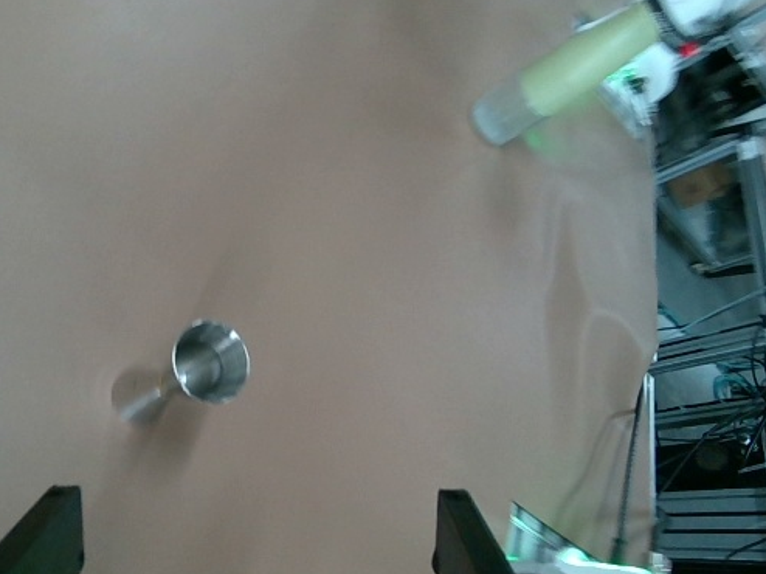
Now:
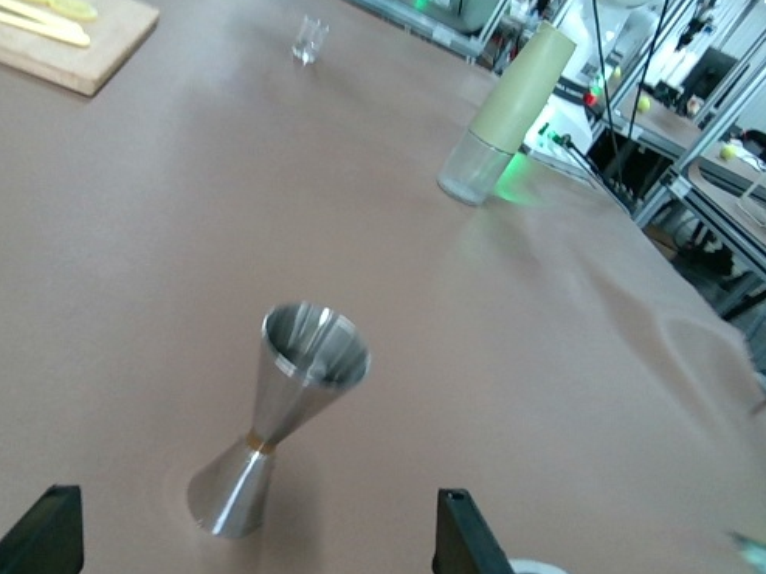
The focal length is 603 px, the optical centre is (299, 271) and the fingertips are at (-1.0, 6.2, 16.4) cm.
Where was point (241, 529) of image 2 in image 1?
[140, 422]
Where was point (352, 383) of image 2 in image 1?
[224, 398]
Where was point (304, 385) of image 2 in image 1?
[190, 392]
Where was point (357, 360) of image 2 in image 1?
[237, 376]
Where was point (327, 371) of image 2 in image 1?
[209, 384]
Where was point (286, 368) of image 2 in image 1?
[179, 376]
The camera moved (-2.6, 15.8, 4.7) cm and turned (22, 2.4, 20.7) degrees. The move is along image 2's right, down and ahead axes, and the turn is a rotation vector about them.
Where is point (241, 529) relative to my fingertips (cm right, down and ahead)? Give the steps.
Match in image 1: (140, 422)
Lens distortion: small
Corrected for the turn = (140, 422) rotated by (-22, -2.4, -20.7) degrees = (202, 777)
Parallax in y = 777 - 529 = 248 px
Pixels from centre = 777 - 271 = 506 px
Depth = (focal length * move down - pixels from centre * move ahead) / parallax = (603 * 15.8 - 506 * 4.7) / 248 = (9527.4 - 2378.2) / 248 = 7149.2 / 248 = 28.8 cm
Right of the camera = (x - centre x) * depth / focal length = (241 - 299) * 28.8 / 603 = -2.8 cm
Down from the camera = (y - centre y) * depth / focal length = (529 - 271) * 28.8 / 603 = 12.3 cm
Offset = (right, down, depth) - fingertips = (-2.8, 12.3, 28.8) - (-1.0, 6.2, 16.4) = (-1.8, 6.1, 12.4) cm
Between the fingers? no
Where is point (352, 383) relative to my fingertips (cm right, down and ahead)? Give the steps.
Match in image 1: (224, 398)
Lens distortion: small
Corrected for the turn = (224, 398) rotated by (-22, -2.4, -20.7) degrees = (289, 701)
Parallax in y = 701 - 383 = 318 px
Pixels from centre = 701 - 271 = 430 px
Depth = (focal length * move down - pixels from centre * move ahead) / parallax = (603 * 15.8 - 430 * 4.7) / 318 = (9527.4 - 2021) / 318 = 7506.4 / 318 = 23.6 cm
Right of the camera = (x - centre x) * depth / focal length = (352 - 299) * 23.6 / 603 = 2.1 cm
Down from the camera = (y - centre y) * depth / focal length = (383 - 271) * 23.6 / 603 = 4.4 cm
Offset = (right, down, depth) - fingertips = (2.1, 4.4, 23.6) - (-1.0, 6.2, 16.4) = (3.1, -1.8, 7.2) cm
Between the fingers? no
